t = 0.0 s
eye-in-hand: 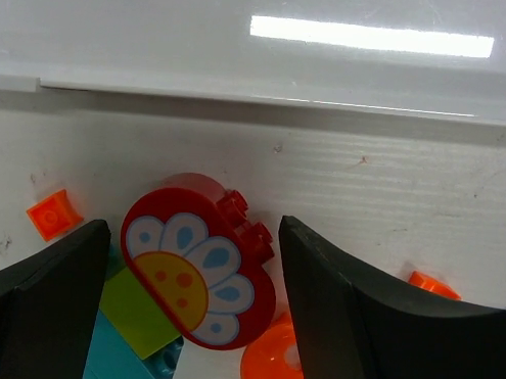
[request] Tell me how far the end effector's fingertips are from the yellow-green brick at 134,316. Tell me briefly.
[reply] My estimate: 38 millimetres.
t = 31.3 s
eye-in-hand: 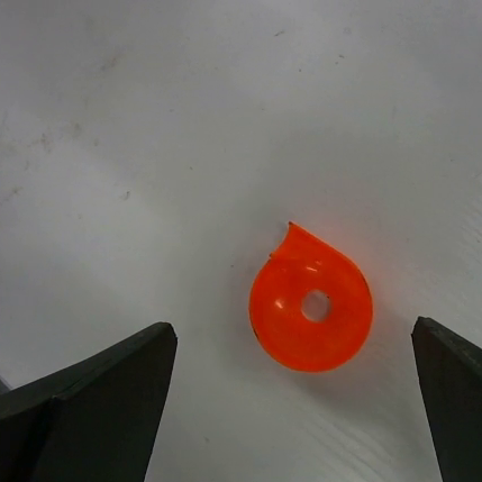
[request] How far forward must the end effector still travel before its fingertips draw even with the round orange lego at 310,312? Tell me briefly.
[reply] That'd be 21 millimetres.
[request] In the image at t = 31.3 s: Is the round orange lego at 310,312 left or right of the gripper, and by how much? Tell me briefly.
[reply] Probably 6 millimetres right.
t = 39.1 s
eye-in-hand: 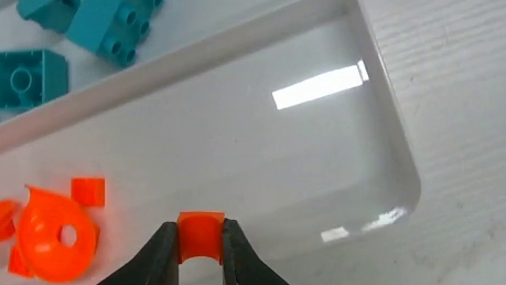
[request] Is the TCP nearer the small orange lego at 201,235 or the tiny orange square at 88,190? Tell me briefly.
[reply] Closest is the small orange lego.
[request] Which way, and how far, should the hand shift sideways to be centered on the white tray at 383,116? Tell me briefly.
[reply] It comes to 84 millimetres right.
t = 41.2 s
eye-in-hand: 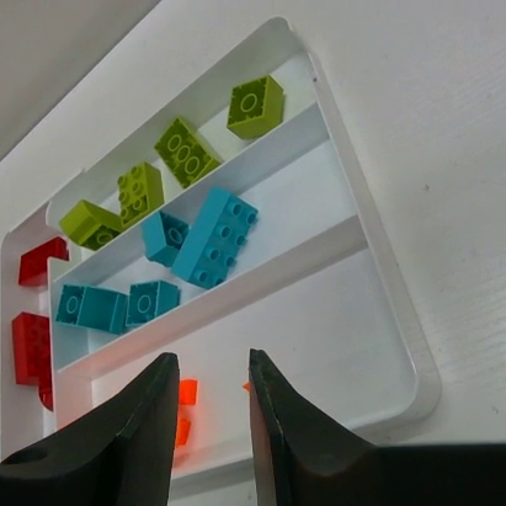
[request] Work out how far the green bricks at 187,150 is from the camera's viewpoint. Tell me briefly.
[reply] It's roughly 363 millimetres from the lens.
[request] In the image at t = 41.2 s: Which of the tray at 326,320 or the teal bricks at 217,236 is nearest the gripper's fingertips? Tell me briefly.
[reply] The answer is the tray.
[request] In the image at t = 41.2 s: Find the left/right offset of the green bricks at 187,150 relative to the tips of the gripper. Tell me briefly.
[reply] Best guess: 25 millimetres left.
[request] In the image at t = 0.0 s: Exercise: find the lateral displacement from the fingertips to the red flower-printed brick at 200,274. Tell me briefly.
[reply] That's 3 millimetres right.
